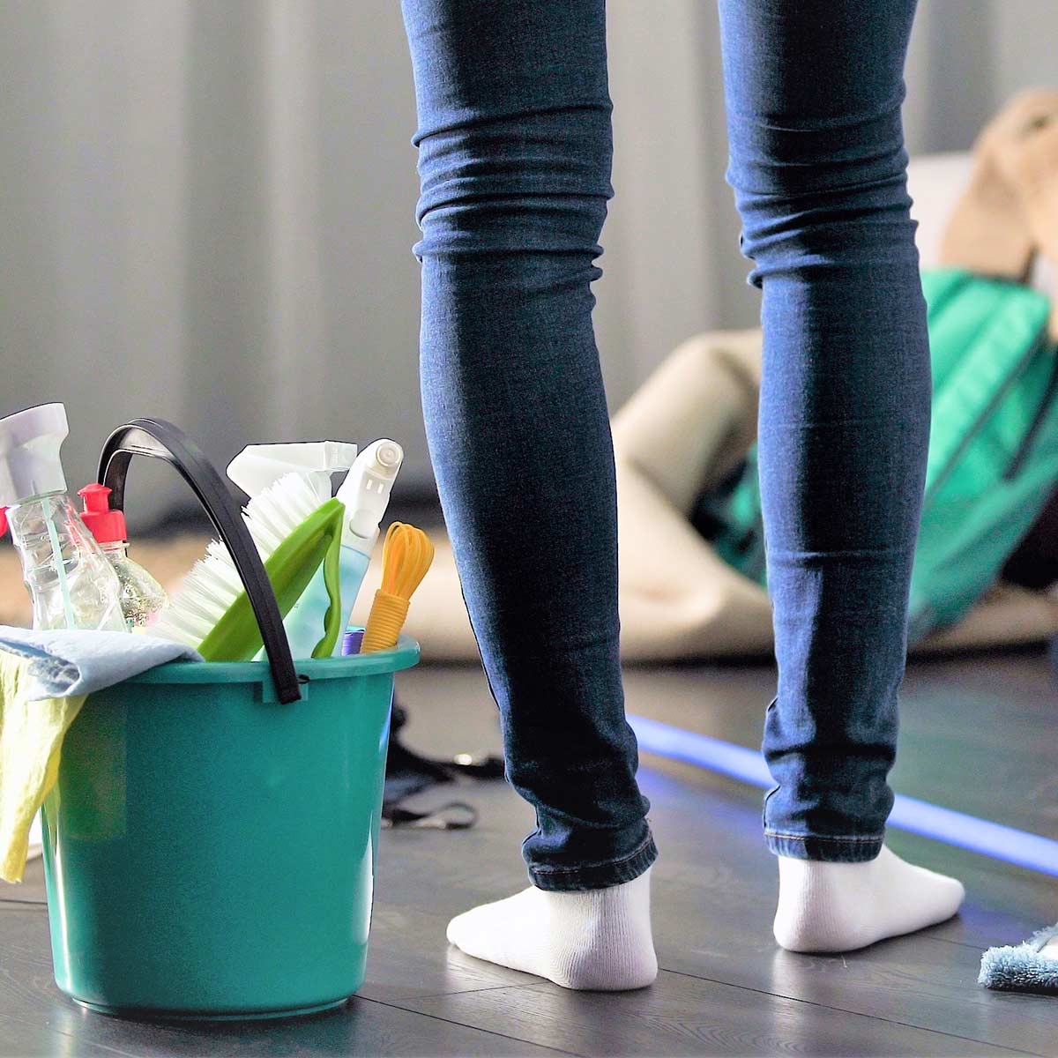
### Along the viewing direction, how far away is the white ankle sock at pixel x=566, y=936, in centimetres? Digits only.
150

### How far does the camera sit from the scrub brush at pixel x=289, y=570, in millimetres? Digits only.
1430

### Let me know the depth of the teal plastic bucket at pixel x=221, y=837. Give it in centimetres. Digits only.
140

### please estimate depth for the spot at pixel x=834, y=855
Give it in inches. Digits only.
62

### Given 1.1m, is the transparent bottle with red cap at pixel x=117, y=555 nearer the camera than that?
nope

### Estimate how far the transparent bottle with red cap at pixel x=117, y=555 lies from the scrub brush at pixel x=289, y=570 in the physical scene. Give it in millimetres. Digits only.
160

